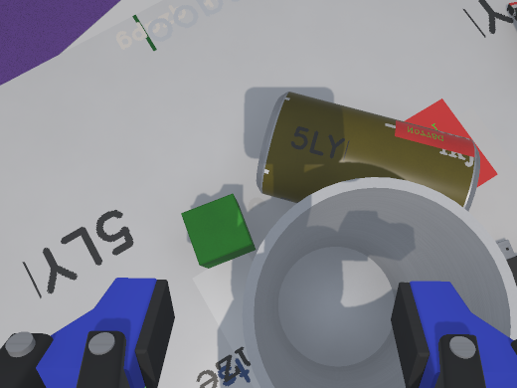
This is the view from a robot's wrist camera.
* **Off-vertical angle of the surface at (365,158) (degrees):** 80
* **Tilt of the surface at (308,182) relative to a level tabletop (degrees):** 49
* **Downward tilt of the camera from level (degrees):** 77
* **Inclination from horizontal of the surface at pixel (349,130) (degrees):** 14
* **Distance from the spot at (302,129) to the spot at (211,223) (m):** 0.08
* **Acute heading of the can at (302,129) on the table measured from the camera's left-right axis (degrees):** 17
